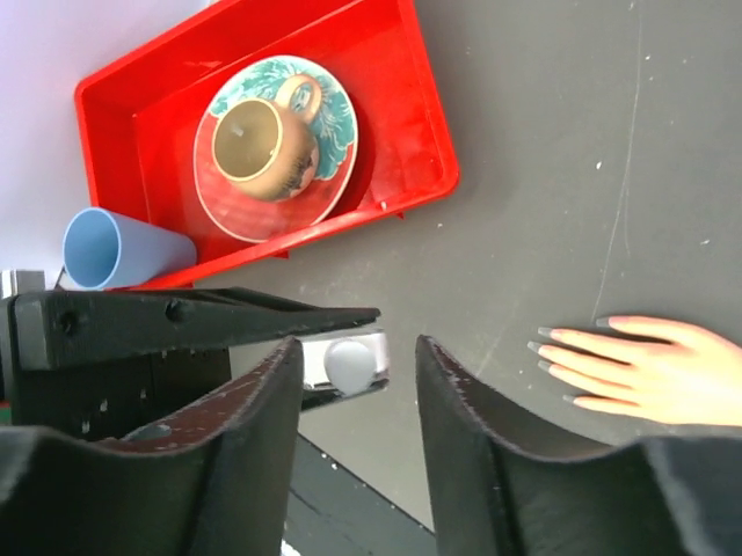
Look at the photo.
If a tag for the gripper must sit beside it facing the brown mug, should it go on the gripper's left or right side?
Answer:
left
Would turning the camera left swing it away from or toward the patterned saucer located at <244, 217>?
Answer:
toward
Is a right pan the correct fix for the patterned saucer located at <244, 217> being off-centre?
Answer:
no
